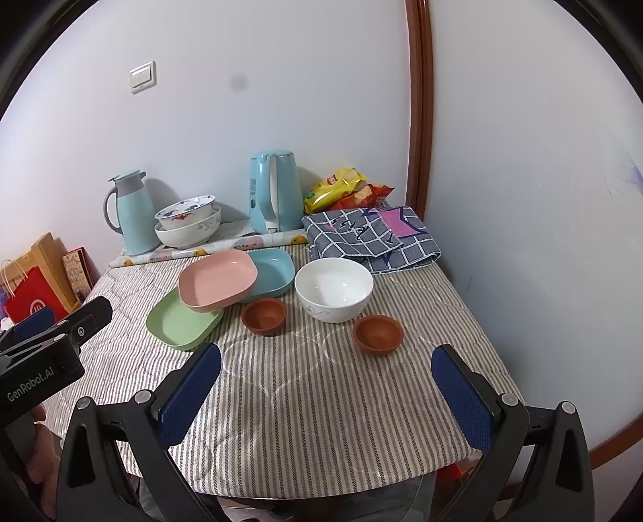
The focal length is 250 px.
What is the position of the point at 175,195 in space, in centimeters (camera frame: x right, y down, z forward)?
(-46.9, -24.2, 63.4)

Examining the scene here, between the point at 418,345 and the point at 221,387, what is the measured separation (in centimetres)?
29.2

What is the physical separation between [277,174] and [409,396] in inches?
20.12

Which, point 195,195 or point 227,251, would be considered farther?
point 195,195

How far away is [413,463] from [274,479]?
15.8 centimetres

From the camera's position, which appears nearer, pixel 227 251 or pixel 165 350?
pixel 165 350

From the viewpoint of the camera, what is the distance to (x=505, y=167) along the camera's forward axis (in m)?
0.36

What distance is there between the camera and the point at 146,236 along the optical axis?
0.57 meters

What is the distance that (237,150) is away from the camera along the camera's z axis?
60.5cm

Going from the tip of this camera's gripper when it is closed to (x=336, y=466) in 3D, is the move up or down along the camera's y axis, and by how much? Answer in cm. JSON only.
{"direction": "down", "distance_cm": 17.9}

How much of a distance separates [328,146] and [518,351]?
0.71 m

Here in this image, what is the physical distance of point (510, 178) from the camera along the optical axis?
0.36 metres

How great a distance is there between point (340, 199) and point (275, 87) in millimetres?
373

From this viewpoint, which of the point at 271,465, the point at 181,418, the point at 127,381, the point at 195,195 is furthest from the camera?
the point at 195,195

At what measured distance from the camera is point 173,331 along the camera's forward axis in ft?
1.20

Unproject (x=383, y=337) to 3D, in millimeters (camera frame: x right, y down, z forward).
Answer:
(84, 93, 351)

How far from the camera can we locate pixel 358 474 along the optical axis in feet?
0.68

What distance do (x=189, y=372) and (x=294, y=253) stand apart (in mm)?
479

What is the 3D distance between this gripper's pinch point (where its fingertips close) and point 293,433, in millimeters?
200

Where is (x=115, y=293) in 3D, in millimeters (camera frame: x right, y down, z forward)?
(-528, 48, 448)

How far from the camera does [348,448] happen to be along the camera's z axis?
0.23m

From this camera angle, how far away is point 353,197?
57.9 centimetres

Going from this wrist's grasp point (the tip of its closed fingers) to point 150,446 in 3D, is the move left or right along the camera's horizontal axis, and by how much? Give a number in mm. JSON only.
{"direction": "left", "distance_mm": 51}

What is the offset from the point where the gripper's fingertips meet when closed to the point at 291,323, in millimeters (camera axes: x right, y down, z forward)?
(-58, 43, 263)

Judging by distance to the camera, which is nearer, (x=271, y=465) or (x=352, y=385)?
(x=271, y=465)

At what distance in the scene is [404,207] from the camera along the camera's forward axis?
1.954 ft

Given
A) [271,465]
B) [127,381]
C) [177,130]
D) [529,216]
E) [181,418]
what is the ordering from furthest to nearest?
[177,130]
[529,216]
[127,381]
[271,465]
[181,418]
